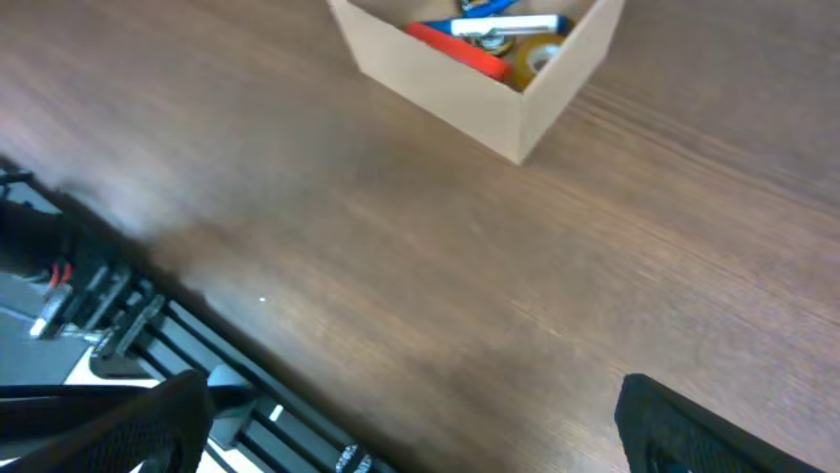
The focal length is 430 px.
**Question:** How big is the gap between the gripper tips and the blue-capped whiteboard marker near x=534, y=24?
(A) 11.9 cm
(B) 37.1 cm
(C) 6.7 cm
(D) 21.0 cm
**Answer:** B

